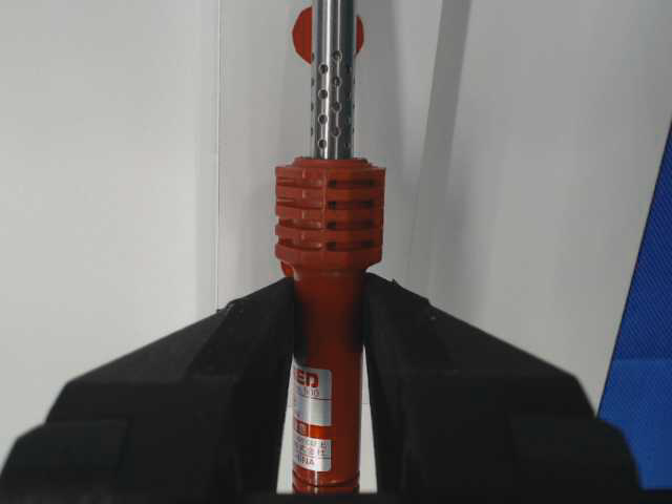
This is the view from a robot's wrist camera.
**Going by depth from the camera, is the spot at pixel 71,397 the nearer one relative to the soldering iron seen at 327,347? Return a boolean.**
true

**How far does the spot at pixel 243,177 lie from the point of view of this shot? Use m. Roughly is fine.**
0.19

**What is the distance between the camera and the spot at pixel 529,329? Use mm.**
248

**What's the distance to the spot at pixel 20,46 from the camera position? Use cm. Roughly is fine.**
18

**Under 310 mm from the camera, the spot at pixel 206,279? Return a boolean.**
true

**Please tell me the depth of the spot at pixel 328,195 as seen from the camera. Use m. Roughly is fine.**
0.14

